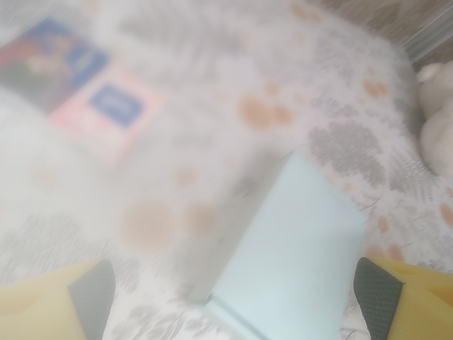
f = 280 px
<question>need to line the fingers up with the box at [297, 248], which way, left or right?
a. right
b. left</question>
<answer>a</answer>
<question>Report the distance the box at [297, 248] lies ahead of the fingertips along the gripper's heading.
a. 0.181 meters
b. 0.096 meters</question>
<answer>b</answer>
